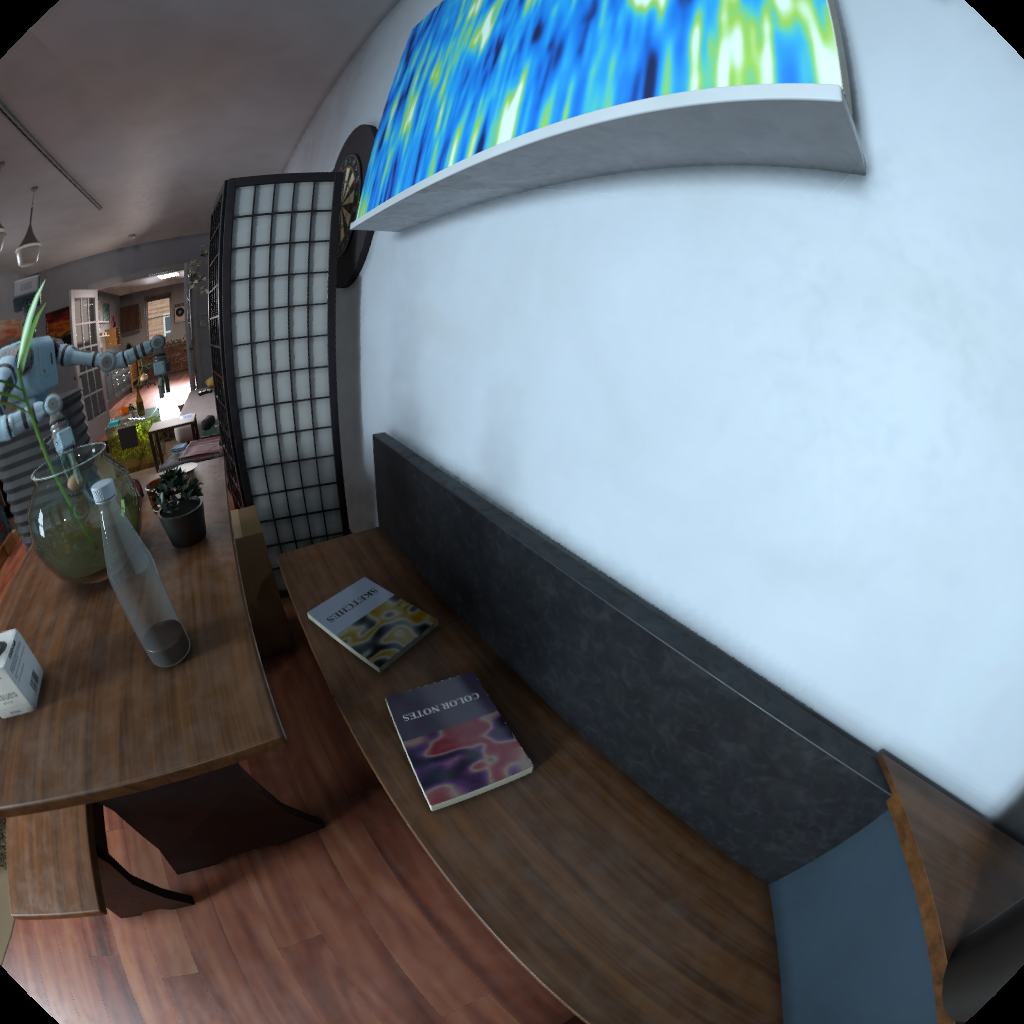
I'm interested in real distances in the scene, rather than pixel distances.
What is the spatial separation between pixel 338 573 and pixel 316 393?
654 millimetres

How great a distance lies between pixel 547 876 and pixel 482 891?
10.7 cm

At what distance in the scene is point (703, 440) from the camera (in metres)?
0.482

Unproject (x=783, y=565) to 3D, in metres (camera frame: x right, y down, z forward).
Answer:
(0.332, 0.065, 0.426)

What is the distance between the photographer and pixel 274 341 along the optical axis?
115.6 centimetres

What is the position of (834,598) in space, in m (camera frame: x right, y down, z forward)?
(0.381, 0.102, 0.375)

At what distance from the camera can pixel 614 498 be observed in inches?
24.64

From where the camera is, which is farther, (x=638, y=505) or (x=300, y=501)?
(x=300, y=501)

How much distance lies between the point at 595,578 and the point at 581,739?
354 mm

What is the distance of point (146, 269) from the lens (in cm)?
332.4

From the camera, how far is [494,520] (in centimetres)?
80.7

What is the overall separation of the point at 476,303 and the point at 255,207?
95.8cm

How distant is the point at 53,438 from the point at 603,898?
1.654 metres

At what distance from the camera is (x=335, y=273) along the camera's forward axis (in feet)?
3.742

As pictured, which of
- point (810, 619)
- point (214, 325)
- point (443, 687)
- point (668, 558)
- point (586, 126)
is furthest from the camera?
point (214, 325)

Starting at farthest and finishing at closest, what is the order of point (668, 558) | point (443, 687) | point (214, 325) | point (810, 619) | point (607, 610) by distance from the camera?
point (214, 325) > point (443, 687) > point (607, 610) > point (668, 558) > point (810, 619)

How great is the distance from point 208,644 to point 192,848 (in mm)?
701

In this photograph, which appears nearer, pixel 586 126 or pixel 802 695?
pixel 586 126

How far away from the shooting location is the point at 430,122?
553 mm

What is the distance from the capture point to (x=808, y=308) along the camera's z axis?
0.326 metres

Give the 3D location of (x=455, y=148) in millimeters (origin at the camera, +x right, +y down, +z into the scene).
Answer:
(-96, -618, 503)

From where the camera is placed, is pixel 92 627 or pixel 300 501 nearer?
pixel 92 627

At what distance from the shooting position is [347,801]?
0.889 m
